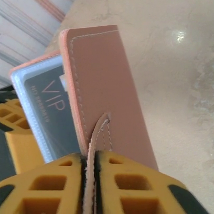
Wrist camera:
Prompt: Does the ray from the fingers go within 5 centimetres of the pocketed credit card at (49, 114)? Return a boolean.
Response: True

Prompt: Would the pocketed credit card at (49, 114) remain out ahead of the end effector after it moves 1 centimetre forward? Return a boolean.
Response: True

